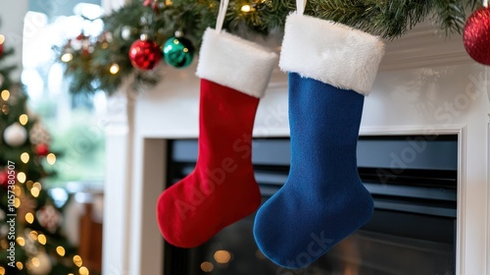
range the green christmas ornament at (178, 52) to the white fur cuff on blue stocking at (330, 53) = 0.49 m
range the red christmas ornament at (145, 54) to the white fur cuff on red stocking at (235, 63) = 0.31 m
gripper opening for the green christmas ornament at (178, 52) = 0.08 m
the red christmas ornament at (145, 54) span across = 0.08 m
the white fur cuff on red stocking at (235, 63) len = 0.16 m
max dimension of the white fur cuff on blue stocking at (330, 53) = 0.19 m
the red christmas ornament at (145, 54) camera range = 2.18 m
